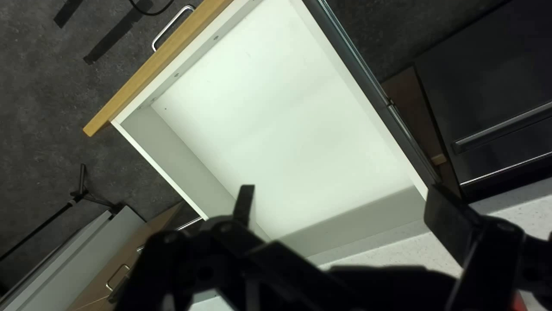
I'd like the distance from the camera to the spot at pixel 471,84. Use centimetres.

67.9

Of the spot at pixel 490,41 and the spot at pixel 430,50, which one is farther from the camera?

spot at pixel 430,50

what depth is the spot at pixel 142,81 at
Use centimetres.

52.0

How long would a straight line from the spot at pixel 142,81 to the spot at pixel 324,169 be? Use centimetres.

36.5

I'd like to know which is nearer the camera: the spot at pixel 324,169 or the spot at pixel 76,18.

spot at pixel 324,169

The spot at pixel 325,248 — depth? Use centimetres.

60.5

